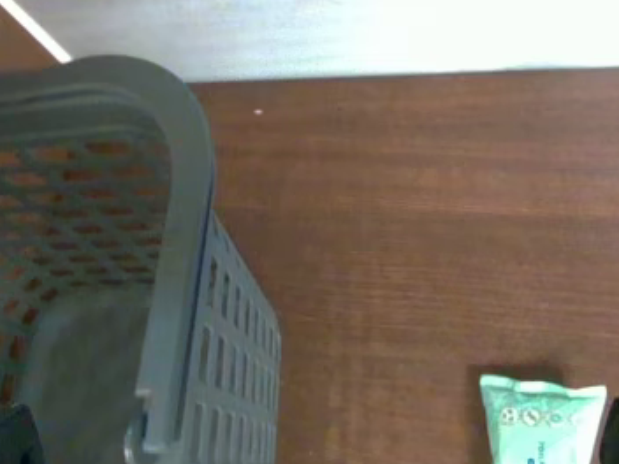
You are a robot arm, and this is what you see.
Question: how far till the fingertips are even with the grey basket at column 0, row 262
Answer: Still 329 mm.

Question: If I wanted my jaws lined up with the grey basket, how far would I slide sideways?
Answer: About 263 mm left, I think.

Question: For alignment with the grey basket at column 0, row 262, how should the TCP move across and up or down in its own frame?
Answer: Go 263 mm left and 152 mm down.

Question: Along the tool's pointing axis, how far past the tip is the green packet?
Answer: That'd be 229 mm.

